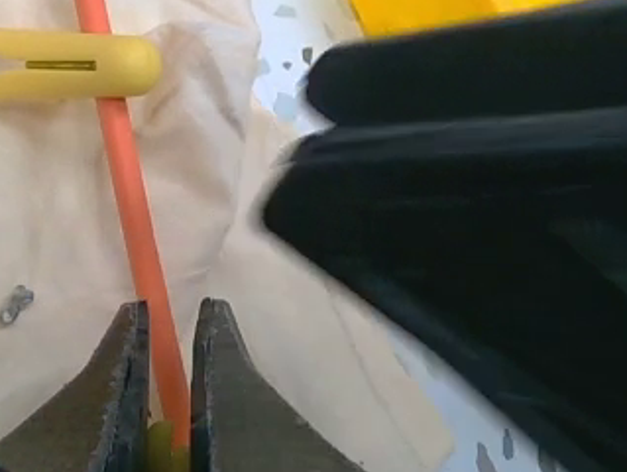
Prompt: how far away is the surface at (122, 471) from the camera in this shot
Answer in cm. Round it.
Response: 8 cm

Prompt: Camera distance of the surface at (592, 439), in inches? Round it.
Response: 4 in

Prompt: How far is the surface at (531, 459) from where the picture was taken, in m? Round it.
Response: 0.29 m

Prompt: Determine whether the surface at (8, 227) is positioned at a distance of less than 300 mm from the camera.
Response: yes

